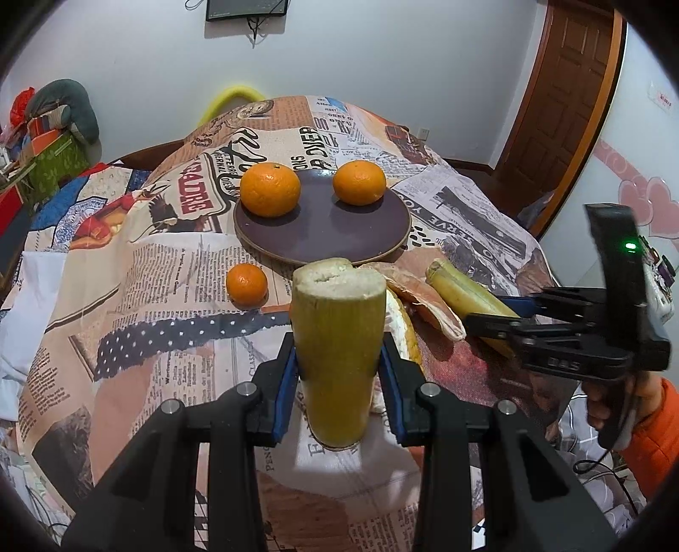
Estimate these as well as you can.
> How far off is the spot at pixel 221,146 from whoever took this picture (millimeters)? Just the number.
418
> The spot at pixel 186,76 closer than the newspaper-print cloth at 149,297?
Nope
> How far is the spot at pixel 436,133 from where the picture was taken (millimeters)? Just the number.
1654
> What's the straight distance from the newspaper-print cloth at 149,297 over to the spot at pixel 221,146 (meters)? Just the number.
0.36
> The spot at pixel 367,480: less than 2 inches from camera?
Nope
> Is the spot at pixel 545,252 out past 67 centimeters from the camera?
Yep
